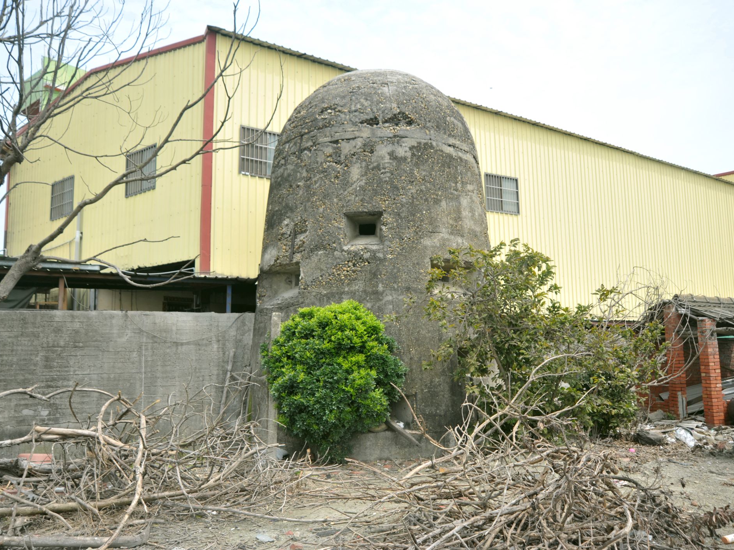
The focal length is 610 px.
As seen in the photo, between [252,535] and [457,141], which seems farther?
[457,141]

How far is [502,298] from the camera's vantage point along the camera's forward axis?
8.24 metres

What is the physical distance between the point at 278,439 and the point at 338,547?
3727 millimetres

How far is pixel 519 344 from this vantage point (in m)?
8.15

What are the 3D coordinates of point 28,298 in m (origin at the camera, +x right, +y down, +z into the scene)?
(-6.72, 0.47, 12.20)

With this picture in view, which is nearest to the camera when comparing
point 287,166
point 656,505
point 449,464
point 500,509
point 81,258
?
point 500,509

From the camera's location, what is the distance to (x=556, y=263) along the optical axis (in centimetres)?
1562

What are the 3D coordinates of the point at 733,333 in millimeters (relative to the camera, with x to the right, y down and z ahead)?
(7392, 1178, 12120)

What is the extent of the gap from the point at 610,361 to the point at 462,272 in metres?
2.64

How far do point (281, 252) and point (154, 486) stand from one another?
172 inches

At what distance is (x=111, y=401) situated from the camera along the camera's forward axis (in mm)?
5237

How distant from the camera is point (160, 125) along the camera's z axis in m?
11.8

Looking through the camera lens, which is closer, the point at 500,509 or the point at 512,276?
the point at 500,509

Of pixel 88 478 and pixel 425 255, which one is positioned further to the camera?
pixel 425 255

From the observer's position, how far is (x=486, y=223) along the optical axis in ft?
32.5

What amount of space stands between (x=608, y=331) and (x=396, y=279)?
135 inches

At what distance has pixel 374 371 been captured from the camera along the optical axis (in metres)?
7.79

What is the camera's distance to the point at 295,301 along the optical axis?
29.3 feet

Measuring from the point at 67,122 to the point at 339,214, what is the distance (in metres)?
9.13

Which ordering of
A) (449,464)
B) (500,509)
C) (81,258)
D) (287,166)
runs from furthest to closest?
(81,258) → (287,166) → (449,464) → (500,509)

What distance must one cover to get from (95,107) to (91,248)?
3.09 metres

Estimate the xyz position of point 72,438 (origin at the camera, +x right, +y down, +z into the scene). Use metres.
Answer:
(-2.71, 1.51, 5.66)

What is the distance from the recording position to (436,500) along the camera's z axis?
4.82 m
